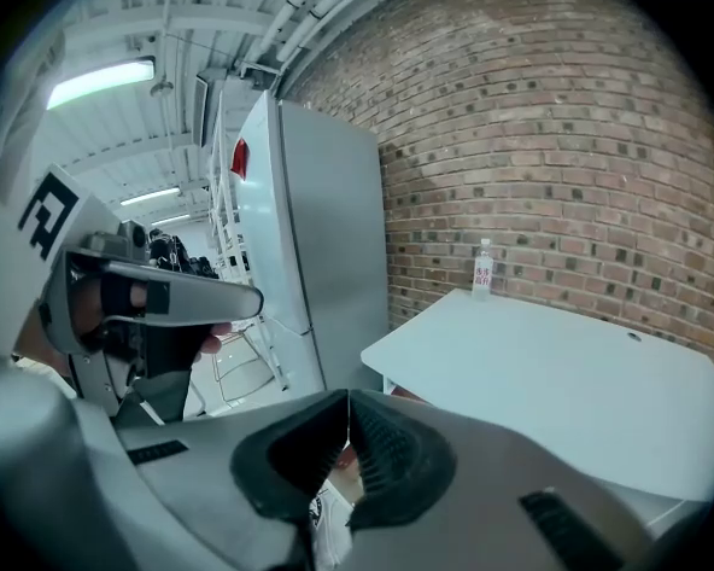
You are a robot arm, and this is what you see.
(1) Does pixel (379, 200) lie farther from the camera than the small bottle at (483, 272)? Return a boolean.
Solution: true
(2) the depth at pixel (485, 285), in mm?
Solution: roughly 571 millimeters
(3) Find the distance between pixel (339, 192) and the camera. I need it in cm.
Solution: roughly 65.0 centimeters
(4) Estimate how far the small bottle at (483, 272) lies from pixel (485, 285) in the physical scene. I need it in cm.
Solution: roughly 4.9 centimeters
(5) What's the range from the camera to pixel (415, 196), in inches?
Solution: roughly 30.7 inches
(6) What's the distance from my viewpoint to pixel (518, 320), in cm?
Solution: roughly 45.0 centimeters
